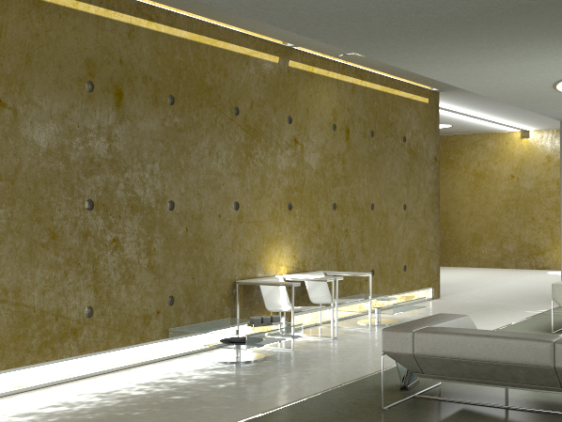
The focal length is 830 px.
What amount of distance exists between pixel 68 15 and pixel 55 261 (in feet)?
6.62

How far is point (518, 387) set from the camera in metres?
5.43

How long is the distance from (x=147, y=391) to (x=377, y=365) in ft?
6.90

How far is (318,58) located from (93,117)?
3.73 meters

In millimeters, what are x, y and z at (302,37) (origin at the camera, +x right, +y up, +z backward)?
(233, 1905, -9120)

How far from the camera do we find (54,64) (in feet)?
22.7

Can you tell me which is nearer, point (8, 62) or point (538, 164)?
point (8, 62)

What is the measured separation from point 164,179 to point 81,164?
1010mm

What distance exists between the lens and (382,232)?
11.6 m

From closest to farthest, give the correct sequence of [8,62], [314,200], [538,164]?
[8,62], [314,200], [538,164]

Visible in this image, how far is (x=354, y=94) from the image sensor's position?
10.9m

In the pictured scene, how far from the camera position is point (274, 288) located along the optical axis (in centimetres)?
903

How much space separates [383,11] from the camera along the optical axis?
541 cm

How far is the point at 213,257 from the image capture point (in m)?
8.55

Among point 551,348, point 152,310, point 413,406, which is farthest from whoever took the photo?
point 152,310

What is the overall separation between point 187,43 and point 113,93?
3.74 ft

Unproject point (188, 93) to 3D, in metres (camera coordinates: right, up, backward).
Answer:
(-0.90, 1.15, -8.23)

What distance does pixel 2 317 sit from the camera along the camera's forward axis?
652cm

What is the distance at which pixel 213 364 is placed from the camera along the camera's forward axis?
25.3ft

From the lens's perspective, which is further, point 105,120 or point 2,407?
point 105,120

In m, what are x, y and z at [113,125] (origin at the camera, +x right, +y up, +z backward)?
(-1.45, 0.75, -7.42)

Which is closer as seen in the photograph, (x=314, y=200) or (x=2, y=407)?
(x=2, y=407)

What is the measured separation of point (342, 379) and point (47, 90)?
3.34 meters
